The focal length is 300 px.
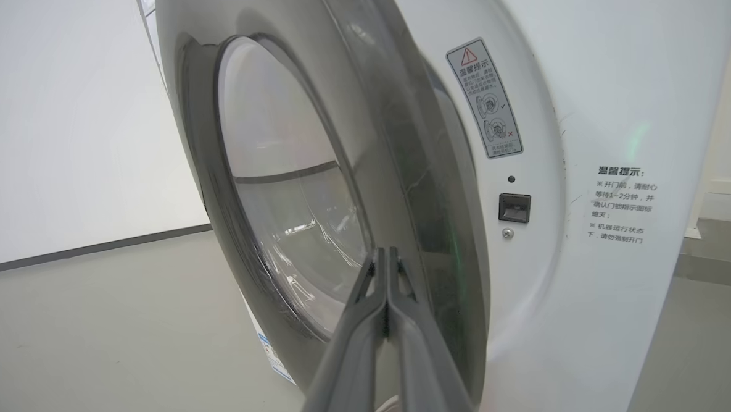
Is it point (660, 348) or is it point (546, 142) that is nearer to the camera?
point (546, 142)

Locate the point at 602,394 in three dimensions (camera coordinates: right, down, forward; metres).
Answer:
(0.188, 0.148, 0.216)

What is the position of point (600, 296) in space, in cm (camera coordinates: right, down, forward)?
(16.5, 6.3, 20.1)

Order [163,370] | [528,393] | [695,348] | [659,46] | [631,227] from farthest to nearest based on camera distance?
[163,370], [695,348], [528,393], [631,227], [659,46]

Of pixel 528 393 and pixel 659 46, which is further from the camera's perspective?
pixel 528 393

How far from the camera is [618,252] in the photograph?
187mm

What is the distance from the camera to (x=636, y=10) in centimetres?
14.9

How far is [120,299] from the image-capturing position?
3.785ft

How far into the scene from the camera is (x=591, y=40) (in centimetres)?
16.7

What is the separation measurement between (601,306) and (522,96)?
158 millimetres

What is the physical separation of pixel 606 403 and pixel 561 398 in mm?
35

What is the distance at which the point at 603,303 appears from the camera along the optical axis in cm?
20.1

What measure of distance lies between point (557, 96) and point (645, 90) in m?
0.046

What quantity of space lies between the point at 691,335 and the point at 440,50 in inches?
32.66

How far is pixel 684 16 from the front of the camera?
0.137 m

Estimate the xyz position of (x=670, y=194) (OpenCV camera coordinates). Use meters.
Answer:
(0.171, -0.007, 0.160)

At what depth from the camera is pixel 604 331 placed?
20.4cm

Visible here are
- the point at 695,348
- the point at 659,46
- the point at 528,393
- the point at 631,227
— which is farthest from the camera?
the point at 695,348

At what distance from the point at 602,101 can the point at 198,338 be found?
3.614 ft

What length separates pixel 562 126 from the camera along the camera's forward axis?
0.640ft

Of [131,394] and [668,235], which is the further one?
[131,394]

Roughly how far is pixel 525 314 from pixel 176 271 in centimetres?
156.9

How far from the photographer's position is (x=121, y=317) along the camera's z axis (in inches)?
43.49
